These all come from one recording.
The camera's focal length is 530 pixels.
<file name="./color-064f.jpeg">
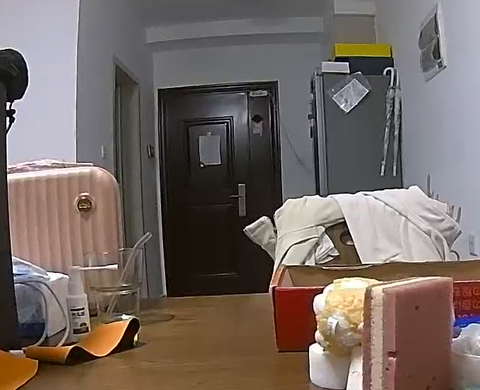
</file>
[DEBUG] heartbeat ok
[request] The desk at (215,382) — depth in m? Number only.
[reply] 0.46
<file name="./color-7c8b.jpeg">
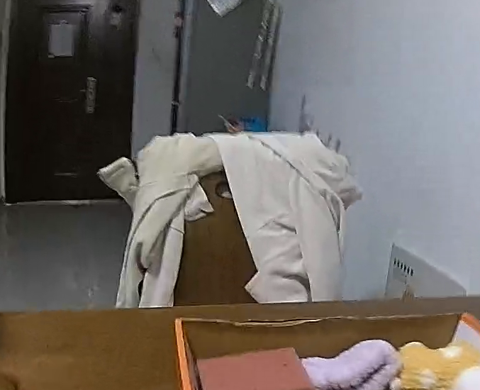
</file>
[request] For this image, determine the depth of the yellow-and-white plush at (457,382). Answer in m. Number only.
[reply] 0.46
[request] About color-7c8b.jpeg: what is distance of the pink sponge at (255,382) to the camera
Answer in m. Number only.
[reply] 0.46
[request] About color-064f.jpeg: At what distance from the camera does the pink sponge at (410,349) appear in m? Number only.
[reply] 0.34
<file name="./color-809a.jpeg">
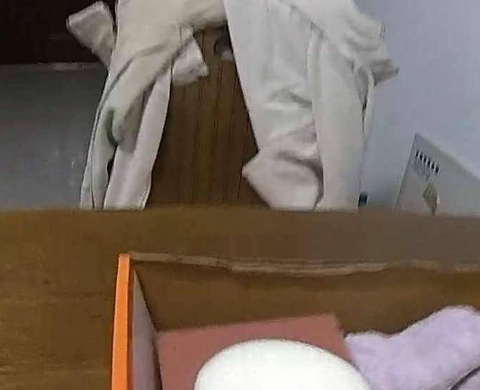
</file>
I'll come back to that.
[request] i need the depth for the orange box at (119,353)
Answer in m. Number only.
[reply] 0.20
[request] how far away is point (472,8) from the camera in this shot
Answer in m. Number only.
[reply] 1.23
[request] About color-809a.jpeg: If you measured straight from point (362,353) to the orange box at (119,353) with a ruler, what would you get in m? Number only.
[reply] 0.14
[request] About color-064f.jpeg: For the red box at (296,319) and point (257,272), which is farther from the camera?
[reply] point (257,272)
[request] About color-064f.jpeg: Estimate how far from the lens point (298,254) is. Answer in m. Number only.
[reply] 1.44
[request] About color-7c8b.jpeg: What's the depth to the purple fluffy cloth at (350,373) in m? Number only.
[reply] 0.47
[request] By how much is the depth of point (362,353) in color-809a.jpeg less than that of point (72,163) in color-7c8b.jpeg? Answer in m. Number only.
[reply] 4.35
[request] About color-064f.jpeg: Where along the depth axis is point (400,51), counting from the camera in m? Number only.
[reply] 3.26
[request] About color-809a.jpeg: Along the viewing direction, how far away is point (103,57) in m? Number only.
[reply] 0.97
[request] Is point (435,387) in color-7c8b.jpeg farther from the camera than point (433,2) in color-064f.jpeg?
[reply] no
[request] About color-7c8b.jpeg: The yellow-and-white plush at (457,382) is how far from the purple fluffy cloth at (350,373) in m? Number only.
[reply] 0.11
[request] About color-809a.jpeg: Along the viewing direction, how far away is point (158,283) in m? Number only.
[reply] 0.28
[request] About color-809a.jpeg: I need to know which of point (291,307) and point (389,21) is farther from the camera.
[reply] point (389,21)
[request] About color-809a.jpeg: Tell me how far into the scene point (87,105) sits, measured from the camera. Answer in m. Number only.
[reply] 3.31
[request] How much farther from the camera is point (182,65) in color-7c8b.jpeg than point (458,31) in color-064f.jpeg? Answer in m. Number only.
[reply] 0.85
